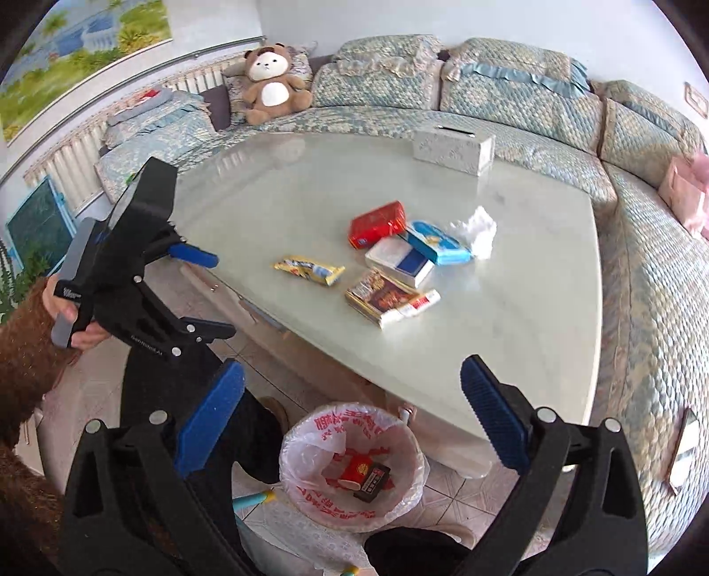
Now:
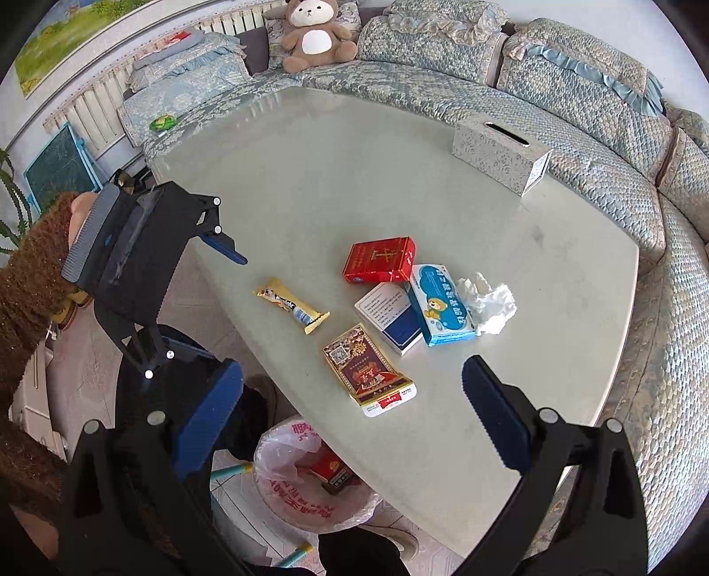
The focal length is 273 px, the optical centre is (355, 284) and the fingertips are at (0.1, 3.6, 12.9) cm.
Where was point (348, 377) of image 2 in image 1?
[375, 306]
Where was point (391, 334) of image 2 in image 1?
[403, 268]
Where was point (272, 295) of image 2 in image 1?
[290, 263]
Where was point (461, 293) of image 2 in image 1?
[450, 232]
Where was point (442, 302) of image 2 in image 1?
[436, 237]
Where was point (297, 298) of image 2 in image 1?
[313, 260]
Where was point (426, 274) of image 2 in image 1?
[417, 225]
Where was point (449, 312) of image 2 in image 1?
[445, 242]
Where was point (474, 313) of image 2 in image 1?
[464, 240]
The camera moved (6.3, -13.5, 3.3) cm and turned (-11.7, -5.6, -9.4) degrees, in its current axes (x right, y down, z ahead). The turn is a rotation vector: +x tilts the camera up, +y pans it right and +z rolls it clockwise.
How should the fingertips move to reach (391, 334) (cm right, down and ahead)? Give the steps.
Same point in image 1: (403, 268)
Lens distortion: small
Corrected for the turn = (403, 268) rotated by (11.7, 5.6, 9.4) degrees = (440, 221)
Parallax in y = 221 − 334 = -113 px
Pixels from centre = 221 − 284 = -63 px
Depth = (focal length × move down − pixels from centre × move ahead) ÷ parallax = (273 × (-13.5) − (-63) × 3.3) ÷ (-113) = (-3685.5 − (-207.9)) ÷ (-113) = -3477.6 ÷ (-113) = 30.8 cm
Right of the camera ≈ 4.1 cm
Down from the camera ≈ 5.8 cm
From the fingertips = (right, down, depth) − fingertips = (4.1, 5.8, 30.8) − (0.1, 3.6, 12.9) = (4.0, 2.2, 17.9) cm
If I closed now, would that point be between the fingertips? no
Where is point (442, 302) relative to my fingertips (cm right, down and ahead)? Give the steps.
Same point in image 1: (436, 237)
Lens distortion: small
Corrected for the turn = (436, 237) rotated by (11.7, 5.6, 9.4) degrees = (484, 192)
Parallax in y = 192 − 302 = -110 px
Pixels from centre = 192 − 284 = -92 px
Depth = (focal length × move down − pixels from centre × move ahead) ÷ parallax = (273 × (-13.5) − (-92) × 3.3) ÷ (-110) = (-3685.5 − (-303.6)) ÷ (-110) = -3381.9 ÷ (-110) = 30.7 cm
Right of the camera ≈ 10.1 cm
Down from the camera ≈ 2.1 cm
From the fingertips = (right, down, depth) − fingertips = (10.1, 2.1, 30.7) − (0.1, 3.6, 12.9) = (10.0, -1.5, 17.8) cm
If I closed now, would that point be between the fingertips? no
